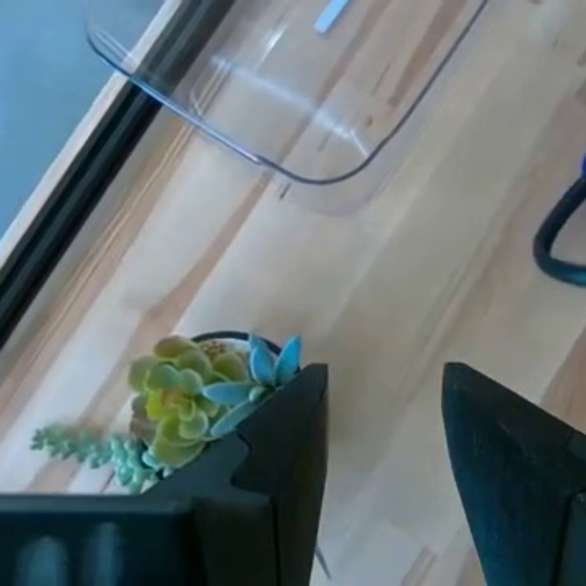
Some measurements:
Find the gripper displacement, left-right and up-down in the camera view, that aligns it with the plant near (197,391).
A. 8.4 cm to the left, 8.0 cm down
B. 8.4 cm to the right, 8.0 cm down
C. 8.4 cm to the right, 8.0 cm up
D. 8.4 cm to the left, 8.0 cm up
A.
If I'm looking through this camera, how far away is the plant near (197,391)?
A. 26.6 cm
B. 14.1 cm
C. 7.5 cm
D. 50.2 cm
A.
